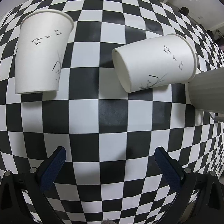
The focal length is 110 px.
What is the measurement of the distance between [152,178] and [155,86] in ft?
0.536

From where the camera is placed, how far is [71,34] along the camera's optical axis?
0.409 ft

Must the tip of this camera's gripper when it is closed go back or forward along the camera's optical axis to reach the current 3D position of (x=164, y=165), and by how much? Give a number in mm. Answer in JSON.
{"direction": "back", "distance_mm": 44}

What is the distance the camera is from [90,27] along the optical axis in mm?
129

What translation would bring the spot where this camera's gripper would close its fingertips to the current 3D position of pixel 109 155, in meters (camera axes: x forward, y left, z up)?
(0.015, 0.002, -0.019)

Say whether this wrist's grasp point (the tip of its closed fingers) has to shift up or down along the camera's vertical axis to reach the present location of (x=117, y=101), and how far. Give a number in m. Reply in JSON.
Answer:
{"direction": "up", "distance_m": 0.056}

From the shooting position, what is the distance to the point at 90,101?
13.5 cm

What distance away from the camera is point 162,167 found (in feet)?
0.288

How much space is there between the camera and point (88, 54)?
0.132 m

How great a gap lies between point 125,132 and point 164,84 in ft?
0.271

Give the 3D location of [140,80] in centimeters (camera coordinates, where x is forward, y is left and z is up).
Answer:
(9.7, -2.7, 3.1)

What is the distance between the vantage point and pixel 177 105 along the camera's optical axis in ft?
0.531

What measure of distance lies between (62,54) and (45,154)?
13.6 centimetres

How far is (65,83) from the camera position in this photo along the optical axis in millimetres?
128

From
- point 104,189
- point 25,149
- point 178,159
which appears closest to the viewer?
point 25,149

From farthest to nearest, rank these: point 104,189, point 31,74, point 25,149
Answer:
point 104,189 > point 25,149 > point 31,74

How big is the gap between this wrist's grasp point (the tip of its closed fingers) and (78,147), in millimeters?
45

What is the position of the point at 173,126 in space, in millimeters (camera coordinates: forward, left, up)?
(162, -108, -24)

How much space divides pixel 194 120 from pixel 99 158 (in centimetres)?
20.3

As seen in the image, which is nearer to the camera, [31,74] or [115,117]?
[31,74]

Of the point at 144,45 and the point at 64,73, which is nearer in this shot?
the point at 144,45

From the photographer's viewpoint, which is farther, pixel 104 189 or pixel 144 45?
pixel 104 189

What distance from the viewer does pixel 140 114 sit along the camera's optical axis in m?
0.149

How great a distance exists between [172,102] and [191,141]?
0.105m

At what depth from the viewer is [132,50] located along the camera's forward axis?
88 millimetres

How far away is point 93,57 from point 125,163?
0.162 metres

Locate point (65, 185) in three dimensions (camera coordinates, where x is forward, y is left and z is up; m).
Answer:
(0.131, 0.076, -0.121)
